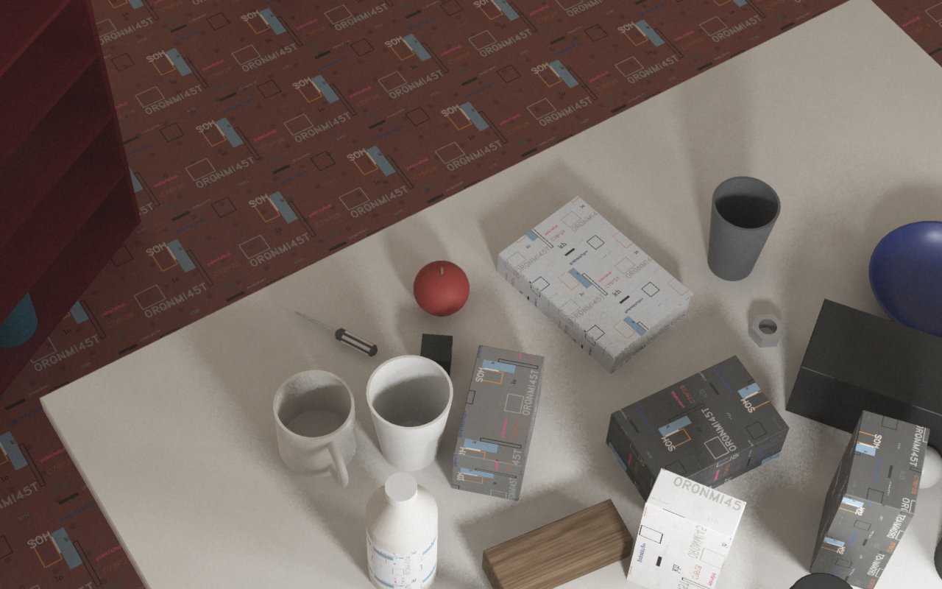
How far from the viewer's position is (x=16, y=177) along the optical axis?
96.76 inches

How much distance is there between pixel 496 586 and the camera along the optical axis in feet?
5.377

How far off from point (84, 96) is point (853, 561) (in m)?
1.437

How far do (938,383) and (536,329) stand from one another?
432 mm

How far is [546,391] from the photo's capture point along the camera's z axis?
1791mm

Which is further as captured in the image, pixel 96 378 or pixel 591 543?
pixel 96 378

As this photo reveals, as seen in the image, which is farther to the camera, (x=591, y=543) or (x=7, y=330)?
(x=7, y=330)

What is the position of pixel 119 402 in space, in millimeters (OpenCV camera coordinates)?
(-375, 115, 1769)

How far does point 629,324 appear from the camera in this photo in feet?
5.911

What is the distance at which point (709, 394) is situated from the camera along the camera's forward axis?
5.650 feet

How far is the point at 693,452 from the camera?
1.683 meters

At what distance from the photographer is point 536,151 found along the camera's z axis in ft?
9.457

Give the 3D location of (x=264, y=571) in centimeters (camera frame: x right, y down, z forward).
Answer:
(-20.7, 27.8, 166.3)

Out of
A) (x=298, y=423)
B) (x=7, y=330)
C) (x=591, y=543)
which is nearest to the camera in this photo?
(x=591, y=543)

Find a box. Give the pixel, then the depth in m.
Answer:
[870,499], 1.534 m

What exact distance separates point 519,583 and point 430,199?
1281 mm

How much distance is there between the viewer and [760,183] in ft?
5.975

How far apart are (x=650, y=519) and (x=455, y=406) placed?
1.004ft
